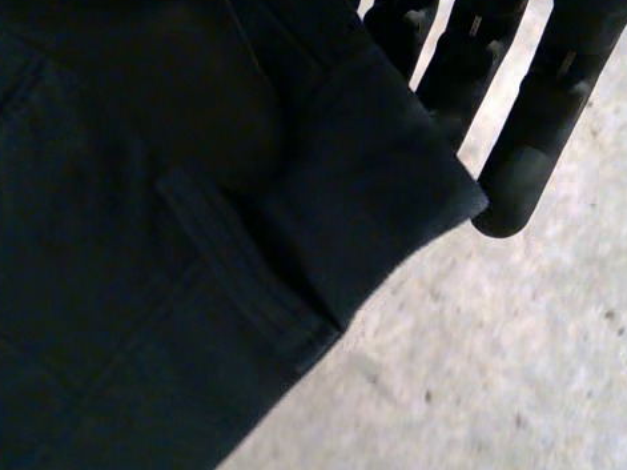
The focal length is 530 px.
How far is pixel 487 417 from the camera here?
22.34 inches

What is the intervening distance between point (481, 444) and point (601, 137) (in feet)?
1.518

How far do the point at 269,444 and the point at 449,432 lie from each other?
190 millimetres

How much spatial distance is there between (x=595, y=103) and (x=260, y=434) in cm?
64.9

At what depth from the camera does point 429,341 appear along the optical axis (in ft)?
1.920

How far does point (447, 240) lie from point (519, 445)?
0.240 meters

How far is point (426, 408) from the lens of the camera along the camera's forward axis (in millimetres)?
560

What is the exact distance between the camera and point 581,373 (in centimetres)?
60.2

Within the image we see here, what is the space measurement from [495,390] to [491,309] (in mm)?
92

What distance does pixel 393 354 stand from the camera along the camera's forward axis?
1.882ft

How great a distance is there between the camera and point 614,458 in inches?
22.66

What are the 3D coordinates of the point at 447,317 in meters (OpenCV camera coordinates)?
(0.154, 0.095, 0.598)

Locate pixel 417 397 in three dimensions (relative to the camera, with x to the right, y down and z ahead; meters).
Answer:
(0.112, 0.174, 0.562)

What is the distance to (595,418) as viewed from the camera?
58.7 cm

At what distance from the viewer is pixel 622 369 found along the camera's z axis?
0.613 meters

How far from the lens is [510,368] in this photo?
59.0 cm

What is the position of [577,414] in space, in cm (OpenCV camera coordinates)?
(30.0, 20.5, 58.5)

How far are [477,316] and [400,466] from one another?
0.188 meters
